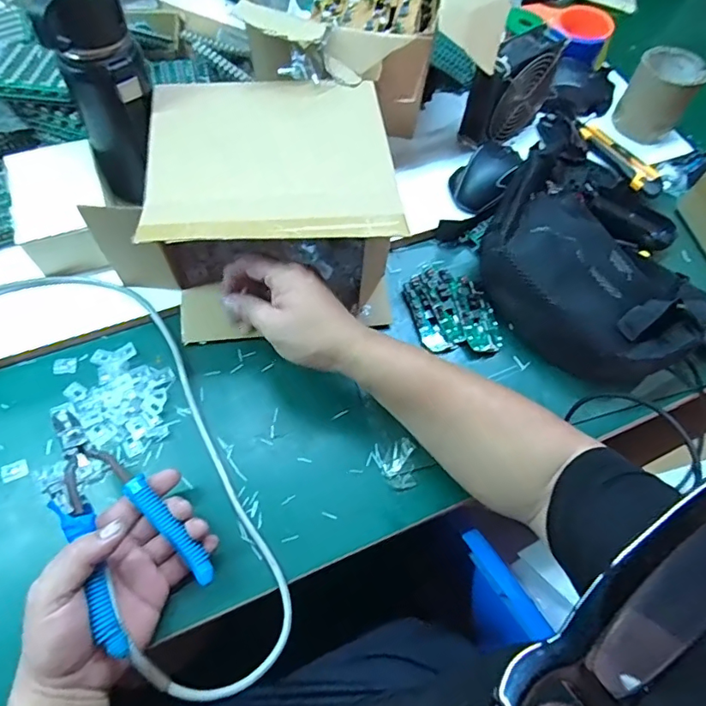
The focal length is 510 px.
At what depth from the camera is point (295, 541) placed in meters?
0.459

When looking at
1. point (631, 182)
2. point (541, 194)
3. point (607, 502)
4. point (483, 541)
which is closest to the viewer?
point (607, 502)

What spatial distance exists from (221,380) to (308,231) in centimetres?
19.0

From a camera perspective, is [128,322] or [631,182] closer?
[128,322]

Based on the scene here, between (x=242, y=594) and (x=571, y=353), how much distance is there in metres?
0.393

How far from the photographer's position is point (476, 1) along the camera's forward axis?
0.554m

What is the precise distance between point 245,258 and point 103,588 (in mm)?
284

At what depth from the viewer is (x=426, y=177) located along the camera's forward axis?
653mm

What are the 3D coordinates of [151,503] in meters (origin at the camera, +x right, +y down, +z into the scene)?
(-0.167, 0.125, 0.424)

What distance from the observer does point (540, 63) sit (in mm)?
611

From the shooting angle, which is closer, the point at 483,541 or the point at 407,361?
the point at 407,361

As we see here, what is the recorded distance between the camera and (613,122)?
74.0 centimetres

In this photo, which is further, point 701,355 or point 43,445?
point 701,355

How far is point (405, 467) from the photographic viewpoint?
1.625 feet

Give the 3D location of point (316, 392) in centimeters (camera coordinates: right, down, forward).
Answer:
(-3.7, 4.1, 52.1)

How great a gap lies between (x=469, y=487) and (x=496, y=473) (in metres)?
0.031

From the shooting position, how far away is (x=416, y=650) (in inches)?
21.79

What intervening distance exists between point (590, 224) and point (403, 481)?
35.4 cm

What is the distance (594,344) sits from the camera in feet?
1.695

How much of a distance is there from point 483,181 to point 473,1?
0.614 feet

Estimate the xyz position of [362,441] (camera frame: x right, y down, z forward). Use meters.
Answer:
(0.010, 0.088, 0.504)

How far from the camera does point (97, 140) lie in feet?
1.781

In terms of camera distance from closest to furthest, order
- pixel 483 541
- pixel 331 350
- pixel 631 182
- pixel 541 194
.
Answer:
pixel 331 350
pixel 483 541
pixel 541 194
pixel 631 182
